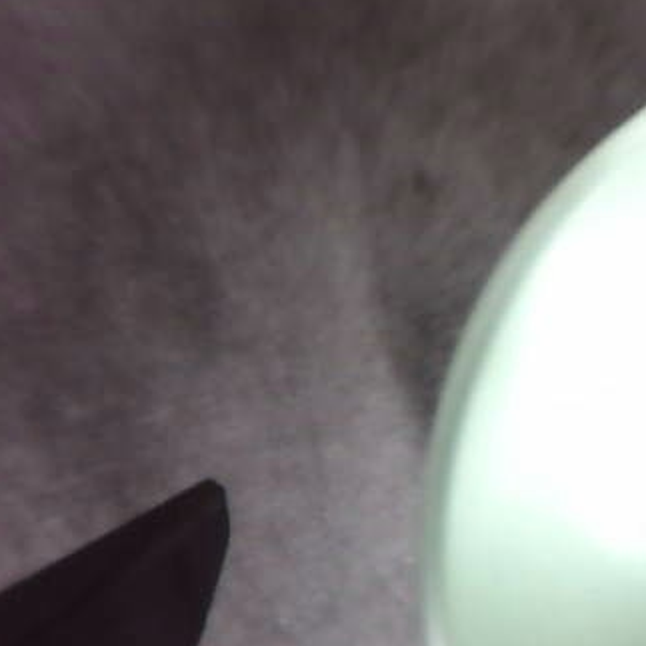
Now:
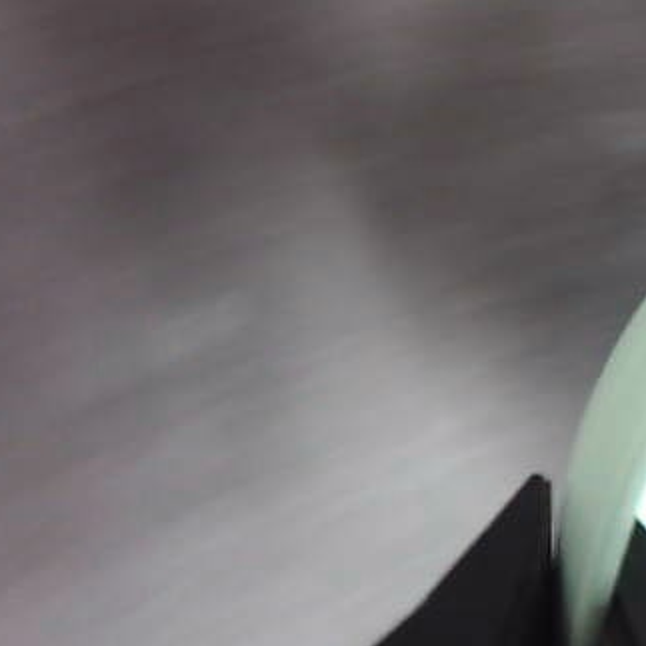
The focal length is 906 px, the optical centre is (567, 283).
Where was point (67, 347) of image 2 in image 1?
out of view
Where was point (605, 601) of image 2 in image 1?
on the gripper
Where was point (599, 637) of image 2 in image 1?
on the gripper
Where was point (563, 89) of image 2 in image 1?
out of view
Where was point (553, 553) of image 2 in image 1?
on the gripper
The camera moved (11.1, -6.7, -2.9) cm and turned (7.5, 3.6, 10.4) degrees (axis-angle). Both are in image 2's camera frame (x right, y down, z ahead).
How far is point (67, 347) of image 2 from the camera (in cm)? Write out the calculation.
In image 1: out of view, so can't triangulate
Depth by eye ≈ 20.5 cm
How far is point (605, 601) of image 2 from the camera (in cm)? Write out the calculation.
In image 1: it moves with the camera, so can't triangulate
Depth by eye ≈ 8.9 cm
